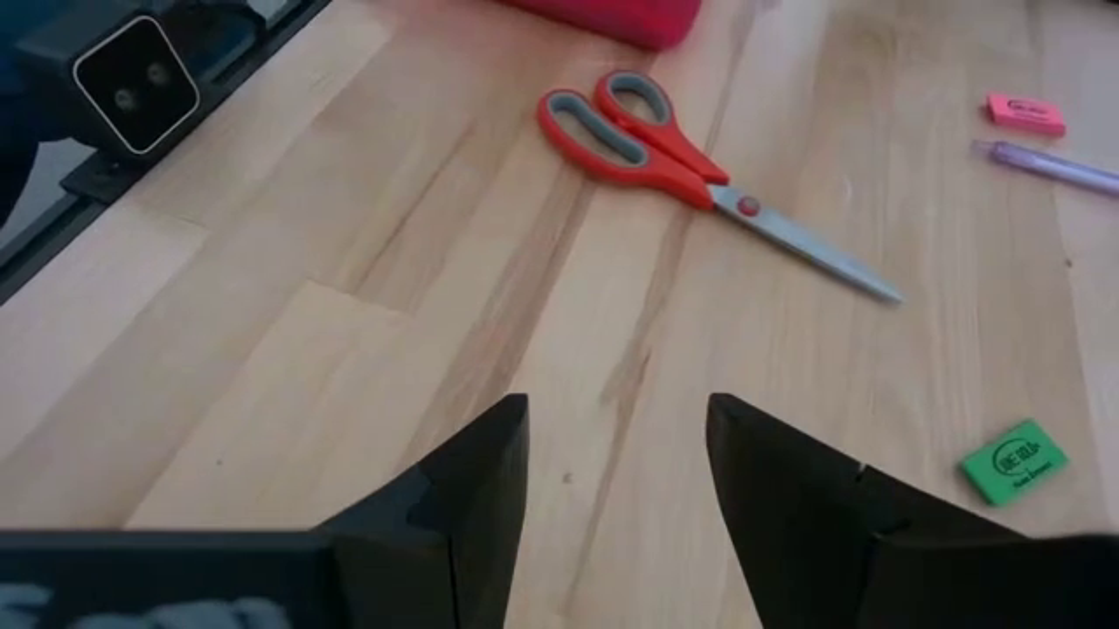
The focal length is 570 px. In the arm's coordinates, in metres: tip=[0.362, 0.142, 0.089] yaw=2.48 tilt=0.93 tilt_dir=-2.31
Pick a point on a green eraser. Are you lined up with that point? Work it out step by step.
Green eraser: pixel (1023, 456)
Going straight down, the gripper lands at: (564, 525)
Gap right in the image ~ 0.180 m
Gap up in the image ~ 0.029 m
Image right, in the arm's axes = (cos(yaw), sin(yaw)) = (cos(2.48), sin(2.48)) = (-0.789, 0.614)
Image up, in the arm's axes = (-sin(yaw), cos(yaw)) = (-0.614, -0.789)
Move = gap right * image right + gap up * image up = 0.180 * (-0.789, 0.614) + 0.029 * (-0.614, -0.789) = (-0.160, 0.088) m
Goal = tip + move = (0.362, 0.142) + (-0.160, 0.088) = (0.202, 0.230) m
Length of the move = sqrt((-0.160)**2 + 0.088**2) = 0.183 m
Lined up (within 0.02 m)? 0.183 >= 0.02, so no
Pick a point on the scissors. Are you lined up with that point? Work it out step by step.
Scissors: pixel (658, 163)
Going straight down, the gripper lands at: (564, 525)
Gap right in the image ~ 0.044 m
Gap up in the image ~ 0.166 m
Image right, in the arm's axes = (cos(yaw), sin(yaw)) = (cos(2.48), sin(2.48)) = (-0.789, 0.614)
Image up, in the arm's axes = (-sin(yaw), cos(yaw)) = (-0.614, -0.789)
Move = gap right * image right + gap up * image up = 0.044 * (-0.789, 0.614) + 0.166 * (-0.614, -0.789) = (-0.137, -0.104) m
Goal = tip + move = (0.362, 0.142) + (-0.137, -0.104) = (0.225, 0.038) m
Length of the move = sqrt((-0.137)**2 + (-0.104)**2) = 0.172 m
Lined up (within 0.02 m)? 0.172 >= 0.02, so no
